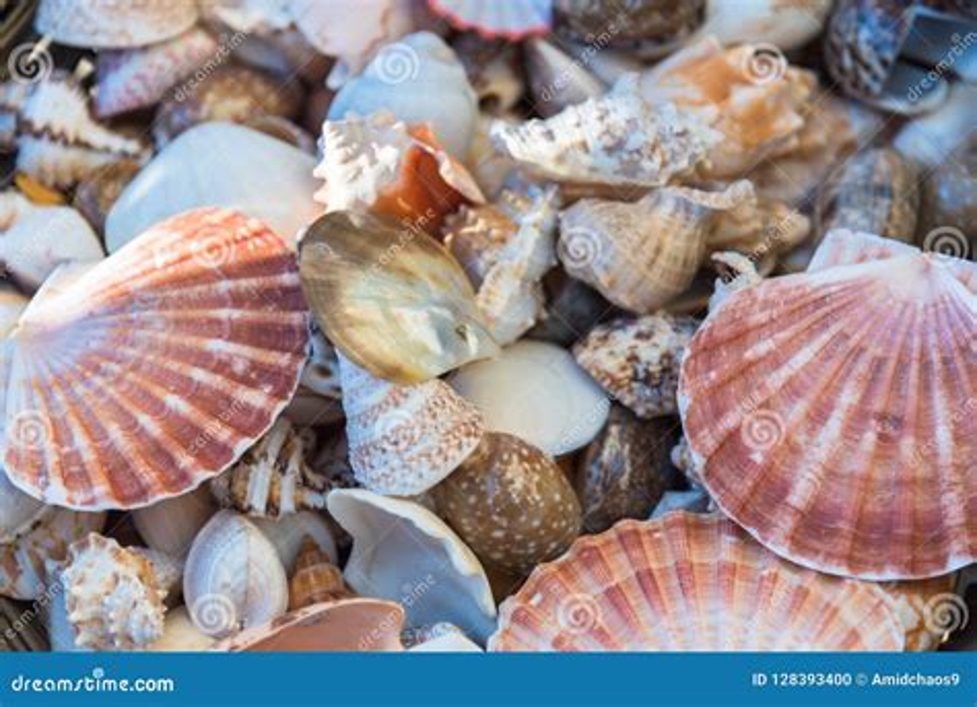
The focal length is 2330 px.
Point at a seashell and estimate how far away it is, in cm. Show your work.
Position in the image: (691, 596)
Opposite edges: (518, 592), (893, 613)
Apparent size = √((893 - 518)² + (613 - 592)²) = 376 px
Actual size ≈ 9.0 cm
Distance from the camera = focal length × actual size / apparent size = 2330 × 9.0 / 376 = 55.8 cm
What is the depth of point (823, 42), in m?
0.648
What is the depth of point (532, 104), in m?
0.645
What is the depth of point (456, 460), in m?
0.566
